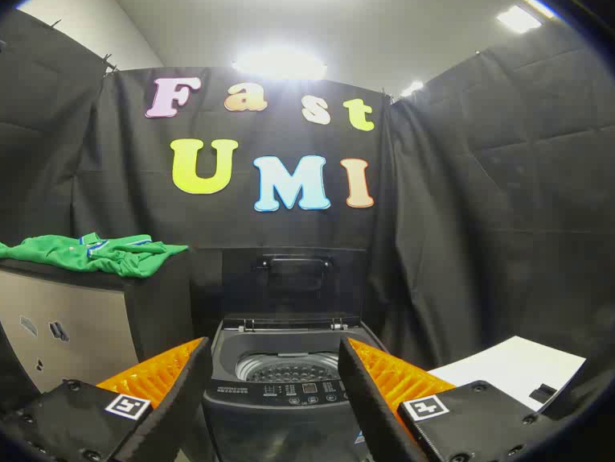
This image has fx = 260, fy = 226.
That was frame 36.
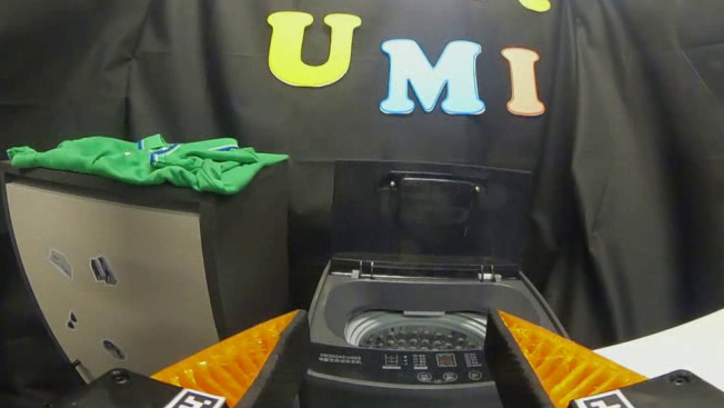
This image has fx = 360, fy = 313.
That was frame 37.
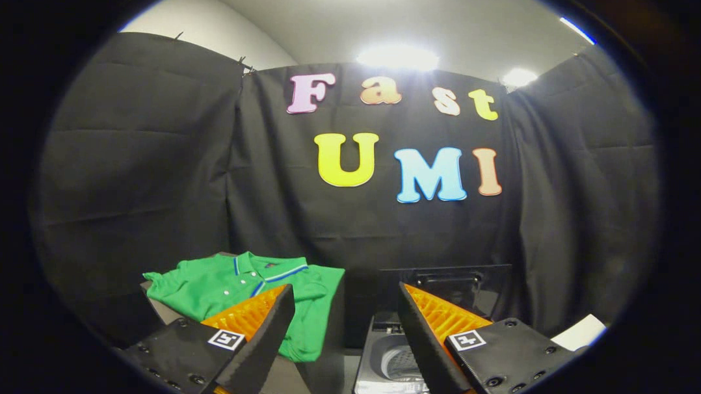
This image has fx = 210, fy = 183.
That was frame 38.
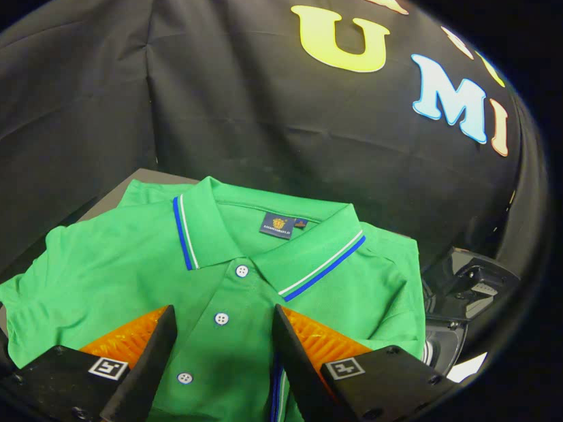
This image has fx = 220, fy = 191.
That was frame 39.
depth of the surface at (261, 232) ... 22.4 cm
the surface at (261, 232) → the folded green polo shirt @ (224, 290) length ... 8.5 cm
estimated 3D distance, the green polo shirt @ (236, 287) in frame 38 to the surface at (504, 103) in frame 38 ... 173.2 cm
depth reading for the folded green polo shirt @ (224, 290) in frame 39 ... 15.5 cm
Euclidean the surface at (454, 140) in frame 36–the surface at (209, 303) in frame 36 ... 140.4 cm
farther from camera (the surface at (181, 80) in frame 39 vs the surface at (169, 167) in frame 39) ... The surface at (169, 167) in frame 39
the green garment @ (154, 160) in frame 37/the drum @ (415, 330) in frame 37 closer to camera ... The green garment
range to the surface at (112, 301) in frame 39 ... 12.5 cm
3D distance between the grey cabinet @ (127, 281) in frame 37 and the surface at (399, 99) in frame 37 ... 99.6 cm
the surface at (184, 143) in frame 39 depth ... 68.4 cm
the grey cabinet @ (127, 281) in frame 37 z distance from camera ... 41.8 cm
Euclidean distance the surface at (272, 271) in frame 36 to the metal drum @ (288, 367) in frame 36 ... 27.5 cm
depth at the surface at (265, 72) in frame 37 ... 109.6 cm
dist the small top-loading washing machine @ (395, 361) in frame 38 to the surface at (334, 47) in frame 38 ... 323.5 cm
